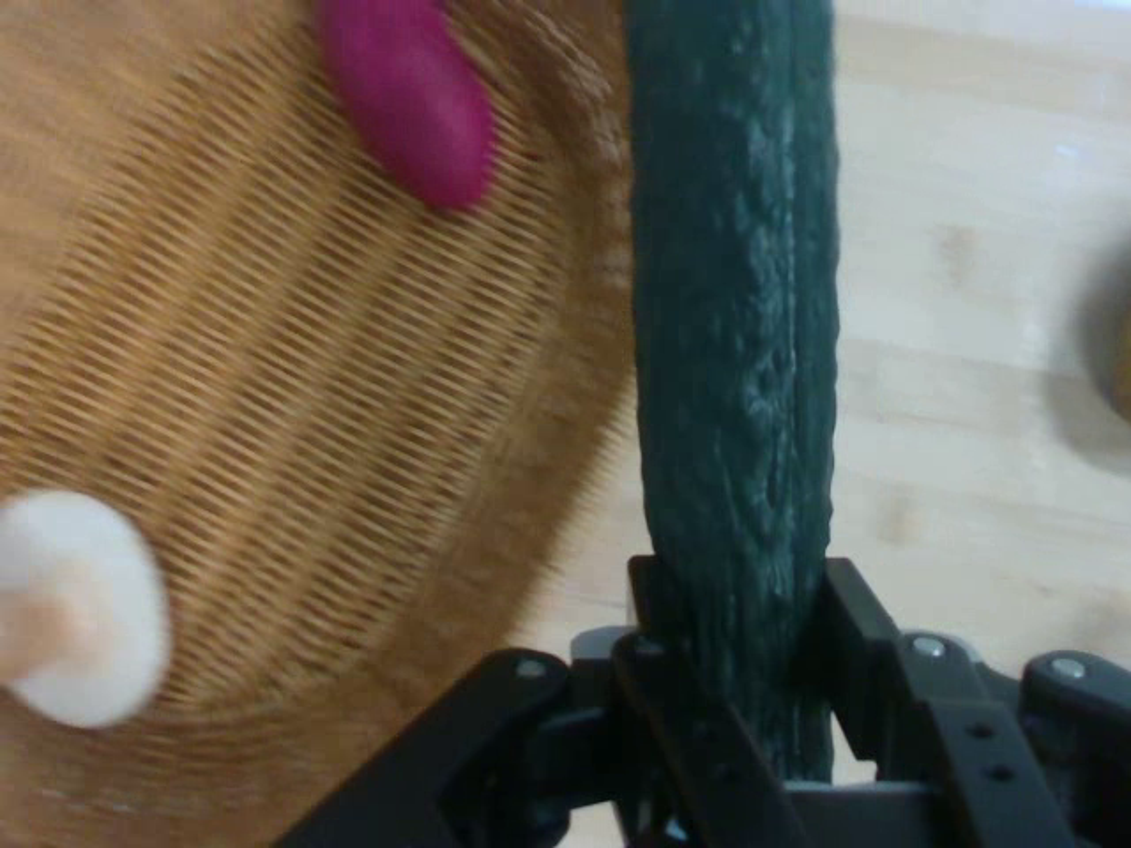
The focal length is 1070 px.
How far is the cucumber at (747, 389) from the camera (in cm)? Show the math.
Actual span ~ 2.8 cm
Opposite edges: (638, 393), (835, 387)
Span in pixels = sqrt((835 - 638)**2 + (393 - 387)**2) = 197 px
Distance from the camera = focal length * actual span / span in pixels = 1070 * 2.8 / 197 = 15.2 cm
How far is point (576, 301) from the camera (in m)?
0.390
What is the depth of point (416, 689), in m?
0.369
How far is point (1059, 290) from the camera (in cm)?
38.8
